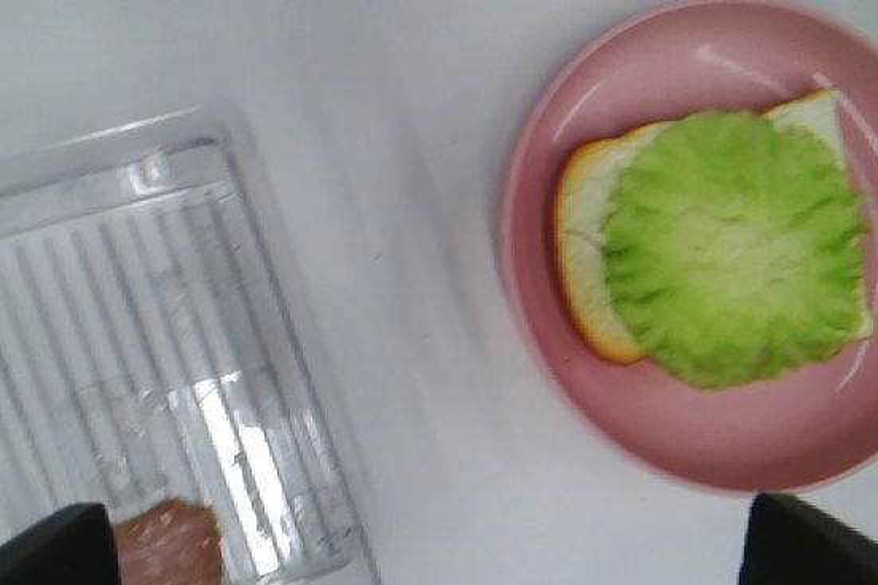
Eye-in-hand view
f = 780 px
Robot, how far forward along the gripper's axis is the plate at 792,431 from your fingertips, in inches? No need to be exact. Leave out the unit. 8
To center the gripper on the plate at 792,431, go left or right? right
